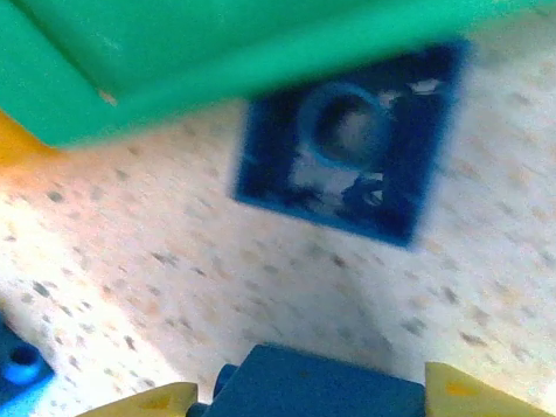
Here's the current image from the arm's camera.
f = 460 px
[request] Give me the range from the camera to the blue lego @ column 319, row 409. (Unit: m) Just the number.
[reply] 0.081
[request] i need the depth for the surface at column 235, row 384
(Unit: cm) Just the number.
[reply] 8.6
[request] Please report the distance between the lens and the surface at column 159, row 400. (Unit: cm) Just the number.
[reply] 7.9
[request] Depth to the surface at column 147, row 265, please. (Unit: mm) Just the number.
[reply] 113
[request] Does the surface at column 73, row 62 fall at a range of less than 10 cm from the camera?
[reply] yes
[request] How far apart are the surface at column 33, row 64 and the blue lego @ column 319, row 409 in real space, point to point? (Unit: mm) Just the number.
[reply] 71
